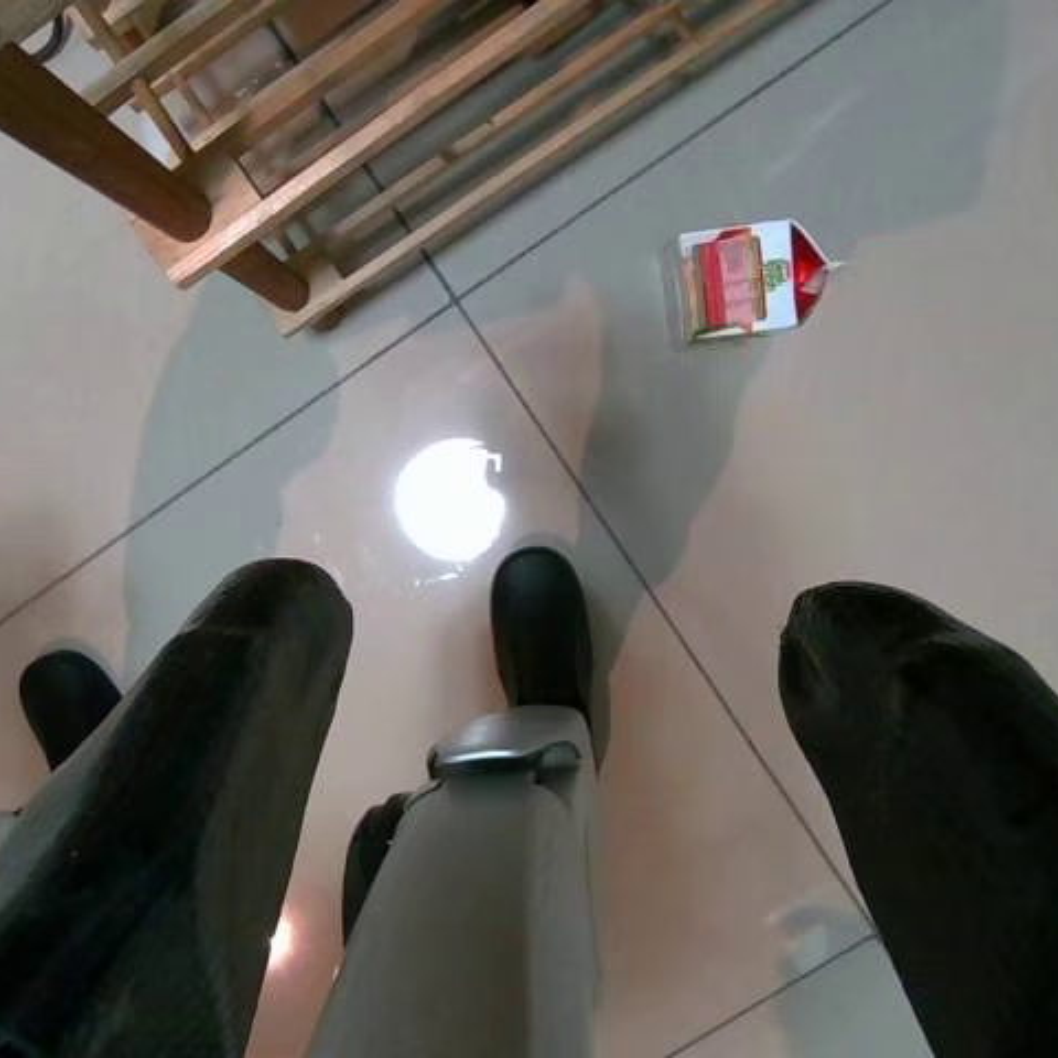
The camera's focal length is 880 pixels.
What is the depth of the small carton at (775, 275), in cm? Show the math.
Real size ≈ 10.6 cm
Endpoints: (677, 289), (834, 267)
Size in the image = √((834 - 677)² + (289 - 267)²) = 159 px
Distance = focal length · real size / size in the image = 880 · 10.6 / 159 = 58.7 cm
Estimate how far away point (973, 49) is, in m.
0.61
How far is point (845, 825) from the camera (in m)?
0.09
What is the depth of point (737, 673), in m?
0.66
